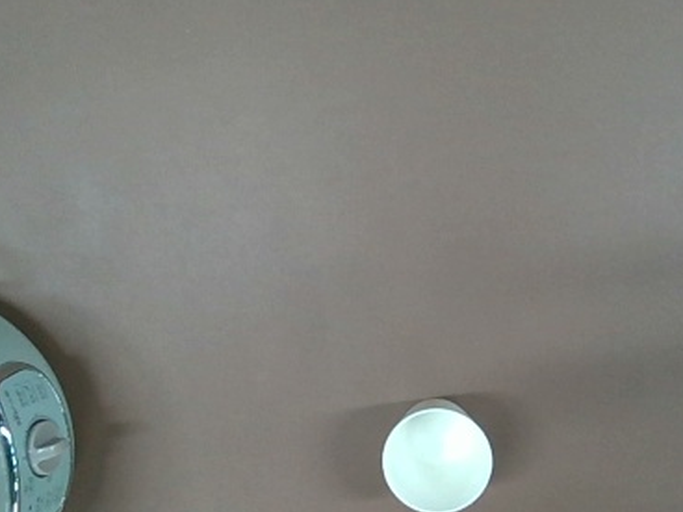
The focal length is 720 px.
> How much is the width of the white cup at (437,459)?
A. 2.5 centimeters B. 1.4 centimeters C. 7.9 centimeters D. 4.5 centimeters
C
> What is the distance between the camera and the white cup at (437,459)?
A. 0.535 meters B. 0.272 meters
A
